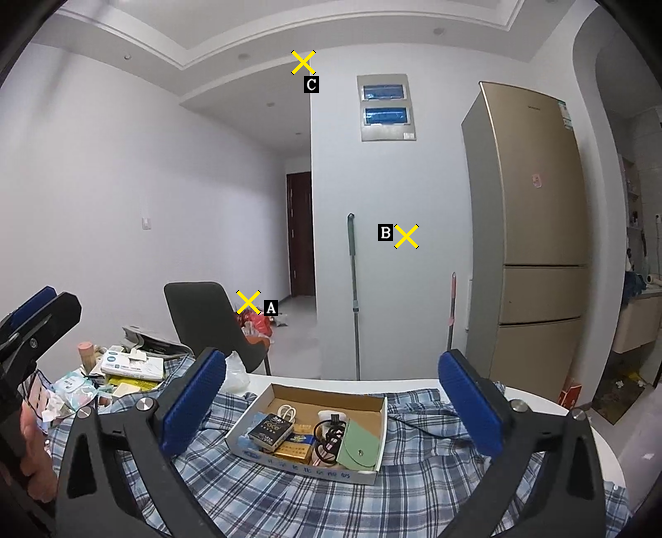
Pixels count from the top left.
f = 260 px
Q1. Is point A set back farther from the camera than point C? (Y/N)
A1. Y

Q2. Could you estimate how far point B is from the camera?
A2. 139 centimeters

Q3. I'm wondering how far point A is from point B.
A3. 233 centimeters

